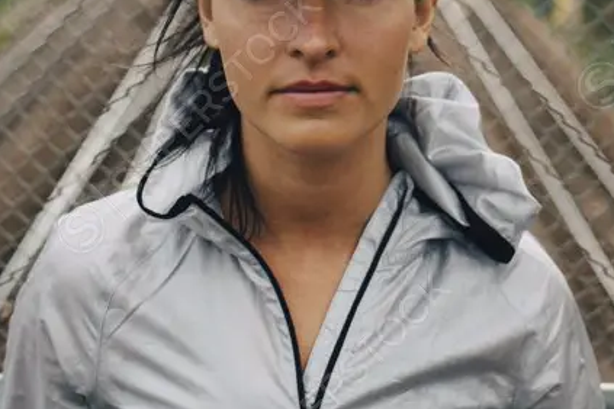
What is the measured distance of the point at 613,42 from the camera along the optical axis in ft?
27.0

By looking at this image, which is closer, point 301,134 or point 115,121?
point 301,134

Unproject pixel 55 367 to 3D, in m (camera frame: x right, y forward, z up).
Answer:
(-0.35, 1.73, -0.23)

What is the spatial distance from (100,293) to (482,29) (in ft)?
38.6

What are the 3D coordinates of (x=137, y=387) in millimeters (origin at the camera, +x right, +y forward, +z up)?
(-230, 1693, -248)

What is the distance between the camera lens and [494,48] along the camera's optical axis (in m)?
11.6

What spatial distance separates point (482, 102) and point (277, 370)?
7601 millimetres

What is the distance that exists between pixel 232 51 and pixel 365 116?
0.20 m

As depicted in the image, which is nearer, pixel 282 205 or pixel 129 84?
pixel 282 205

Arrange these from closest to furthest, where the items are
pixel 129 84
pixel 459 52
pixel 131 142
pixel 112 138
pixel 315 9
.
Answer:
pixel 315 9 → pixel 129 84 → pixel 112 138 → pixel 131 142 → pixel 459 52

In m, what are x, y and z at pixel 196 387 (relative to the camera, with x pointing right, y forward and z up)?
(-0.15, 1.67, -0.24)

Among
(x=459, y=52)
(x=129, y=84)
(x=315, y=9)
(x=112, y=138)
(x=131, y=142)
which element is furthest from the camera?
(x=459, y=52)

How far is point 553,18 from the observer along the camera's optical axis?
379 inches

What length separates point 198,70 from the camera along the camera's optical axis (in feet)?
6.14

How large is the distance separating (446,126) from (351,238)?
0.22 m

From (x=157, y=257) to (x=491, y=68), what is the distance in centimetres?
786

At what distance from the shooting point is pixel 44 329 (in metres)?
1.73

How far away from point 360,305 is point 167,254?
0.28 m

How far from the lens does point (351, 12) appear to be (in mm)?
1631

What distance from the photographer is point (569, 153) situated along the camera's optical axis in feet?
28.5

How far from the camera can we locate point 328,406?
5.46ft

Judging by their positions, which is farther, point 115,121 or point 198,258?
point 115,121

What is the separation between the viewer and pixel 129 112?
658 cm
